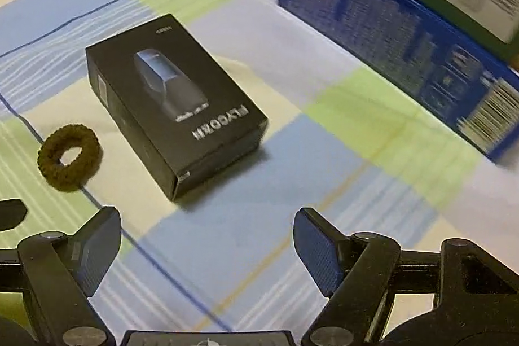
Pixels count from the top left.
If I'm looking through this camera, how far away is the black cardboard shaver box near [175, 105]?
Maybe 28.3 centimeters.
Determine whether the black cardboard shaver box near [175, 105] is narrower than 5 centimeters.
No.
